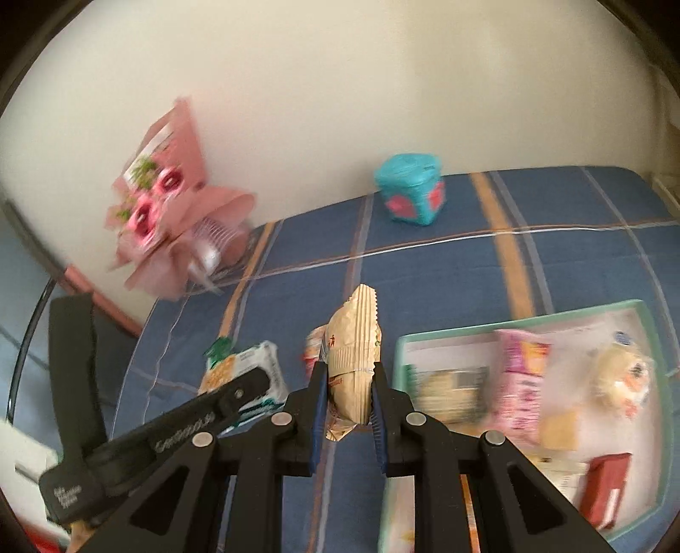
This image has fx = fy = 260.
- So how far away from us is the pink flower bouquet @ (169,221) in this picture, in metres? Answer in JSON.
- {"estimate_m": 0.287}
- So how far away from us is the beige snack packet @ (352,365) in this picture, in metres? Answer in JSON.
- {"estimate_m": 0.108}
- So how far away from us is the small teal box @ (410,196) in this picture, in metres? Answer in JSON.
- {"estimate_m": 0.323}
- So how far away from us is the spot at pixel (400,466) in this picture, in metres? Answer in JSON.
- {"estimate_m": 0.062}
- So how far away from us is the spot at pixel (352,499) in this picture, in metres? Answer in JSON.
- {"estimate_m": 0.196}
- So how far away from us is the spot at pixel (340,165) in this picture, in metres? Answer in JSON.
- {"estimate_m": 0.426}
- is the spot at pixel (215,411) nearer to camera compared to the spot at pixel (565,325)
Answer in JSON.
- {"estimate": true}
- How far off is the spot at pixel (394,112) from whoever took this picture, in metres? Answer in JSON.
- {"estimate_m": 0.331}
